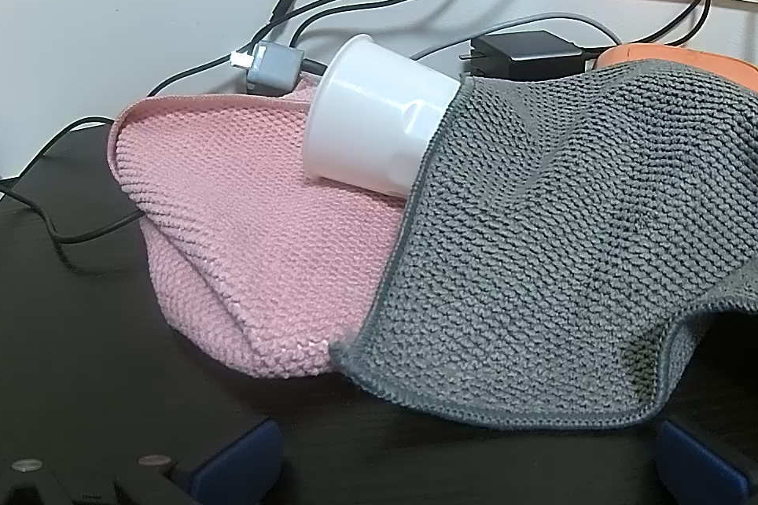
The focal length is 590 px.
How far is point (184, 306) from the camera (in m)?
0.178
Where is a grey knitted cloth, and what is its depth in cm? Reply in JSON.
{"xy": [583, 224], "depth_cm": 18.6}
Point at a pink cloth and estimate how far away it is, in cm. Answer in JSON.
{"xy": [263, 259], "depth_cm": 18.1}
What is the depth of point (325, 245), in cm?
20.0
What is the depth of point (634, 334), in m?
0.168
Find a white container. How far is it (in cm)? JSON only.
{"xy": [377, 110], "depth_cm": 20.8}
